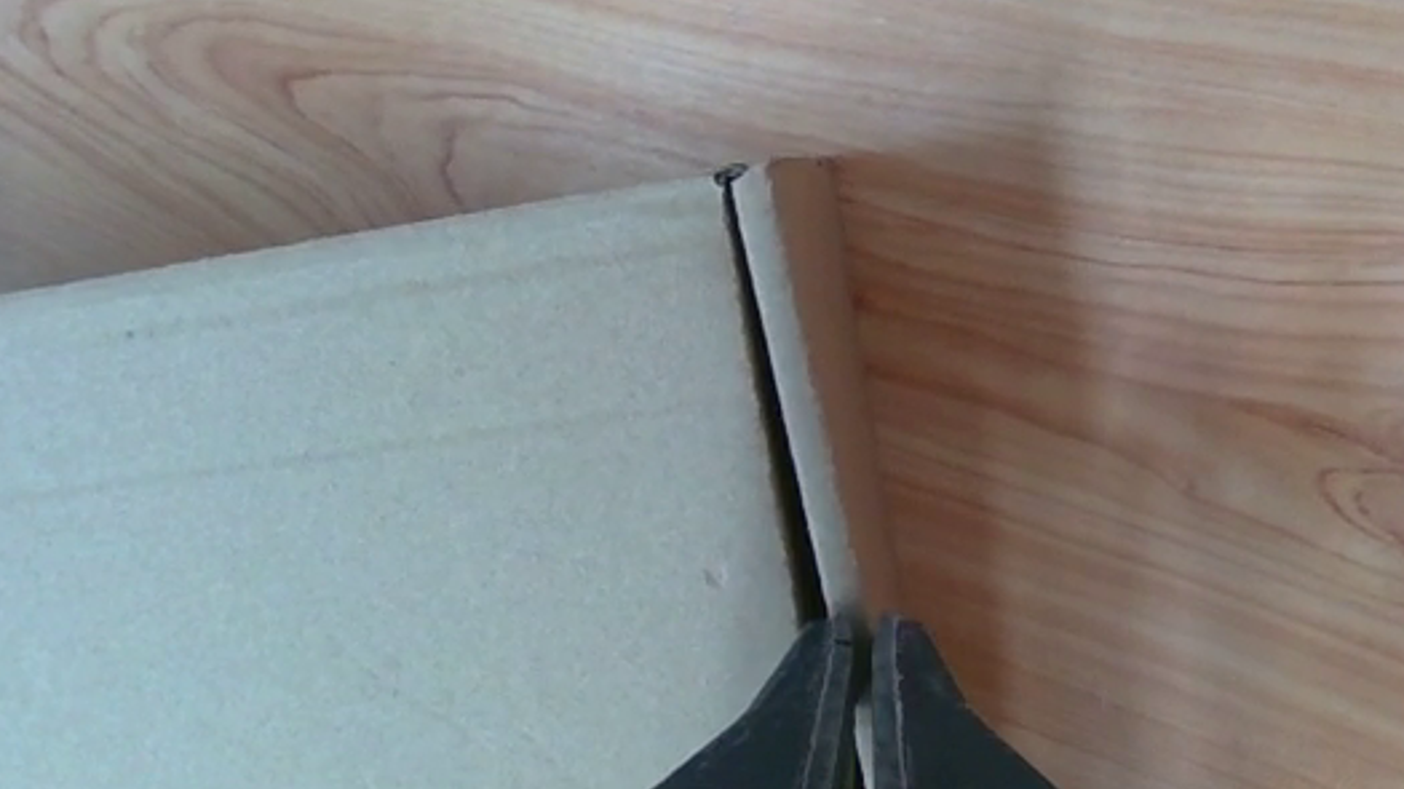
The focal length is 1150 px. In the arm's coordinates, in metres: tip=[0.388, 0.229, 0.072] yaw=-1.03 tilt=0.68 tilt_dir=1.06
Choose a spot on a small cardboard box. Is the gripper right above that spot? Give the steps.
Small cardboard box: at (308, 544)
Where the gripper would land: (954, 518)
Error right in the image ≈ -0.082 m
Error up in the image ≈ 0.006 m, after correcting for the viewing angle (in raw pixels, the point is below the landing spot)
Image right, in the arm's axes = (cos(yaw), sin(yaw)) = (cos(-1.03), sin(-1.03)) = (0.515, -0.857)
Image up, in the arm's axes = (-sin(yaw), cos(yaw)) = (0.857, 0.515)
Move = error right * image right + error up * image up = -0.082 * (0.515, -0.857) + 0.006 * (0.857, 0.515) = (-0.037, 0.073) m
Target = tip + move = (0.388, 0.229) + (-0.037, 0.073) = (0.351, 0.302) m
Distance to move = sqrt((-0.037)^2 + 0.073^2) = 0.082 m
Lined up (within 0.02 m)? 0.082 >= 0.02, so no
